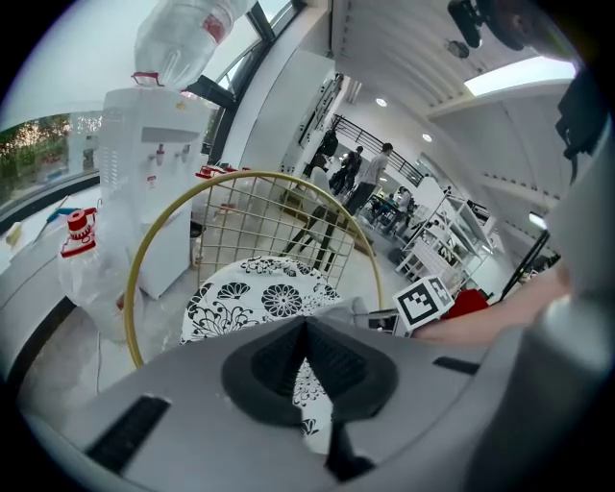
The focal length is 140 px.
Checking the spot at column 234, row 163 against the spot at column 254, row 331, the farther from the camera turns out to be the spot at column 234, row 163.
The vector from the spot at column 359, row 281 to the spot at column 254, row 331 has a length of 1776 millimeters.
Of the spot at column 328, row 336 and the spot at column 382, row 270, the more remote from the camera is the spot at column 382, row 270.
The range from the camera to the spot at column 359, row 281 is 1672 millimeters.
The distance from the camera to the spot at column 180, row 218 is 518 millimeters.
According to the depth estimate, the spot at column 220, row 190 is 915 millimeters from the camera.
